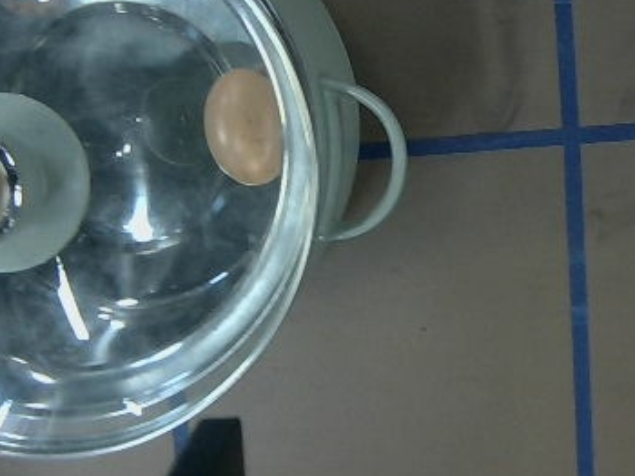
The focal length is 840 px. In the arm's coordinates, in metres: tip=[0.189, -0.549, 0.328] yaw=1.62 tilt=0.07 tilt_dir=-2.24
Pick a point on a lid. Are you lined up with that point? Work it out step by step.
Lid: at (82, 160)
Spot straight below the gripper: (484, 194)
Gap right in the picture ≈ -0.155 m
Gap up in the picture ≈ 0.037 m
Picture right, in the arm's axes = (cos(yaw), sin(yaw)) = (cos(1.62), sin(1.62)) = (-0.049, 0.999)
Picture up, in the arm's axes = (-sin(yaw), cos(yaw)) = (-0.999, -0.049)
Move = gap right · picture right + gap up · picture up = -0.155 · (-0.049, 0.999) + 0.037 · (-0.999, -0.049) = (-0.029, -0.157) m
New position = tip + move = (0.189, -0.549) + (-0.029, -0.157) = (0.160, -0.706) m
Distance to move = √((-0.029)² + (-0.157)²) = 0.160 m
Lined up (within 0.02 m)? 0.160 ≥ 0.02, so no
